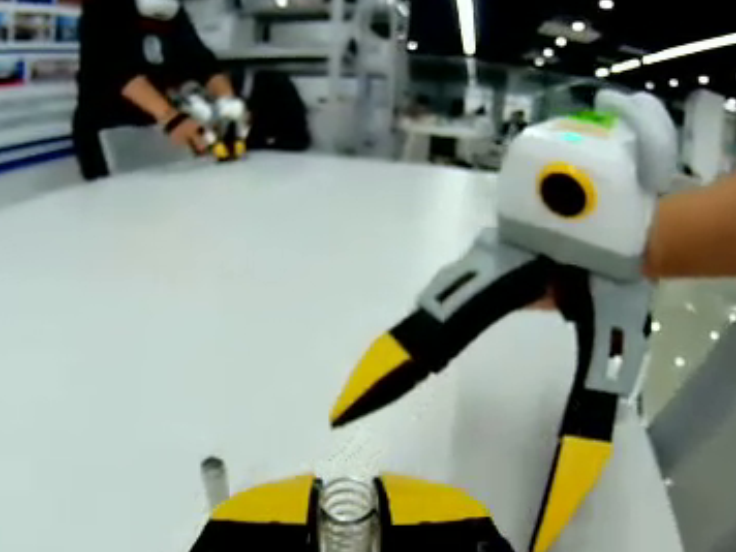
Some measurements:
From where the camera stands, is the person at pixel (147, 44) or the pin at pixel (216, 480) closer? The pin
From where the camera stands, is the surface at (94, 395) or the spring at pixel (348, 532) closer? The spring at pixel (348, 532)
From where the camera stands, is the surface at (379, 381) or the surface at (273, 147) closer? The surface at (379, 381)
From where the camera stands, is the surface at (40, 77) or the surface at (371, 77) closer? The surface at (40, 77)
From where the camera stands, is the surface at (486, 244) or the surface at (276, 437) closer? The surface at (486, 244)
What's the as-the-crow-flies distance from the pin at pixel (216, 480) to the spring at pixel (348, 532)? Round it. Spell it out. Ten centimetres
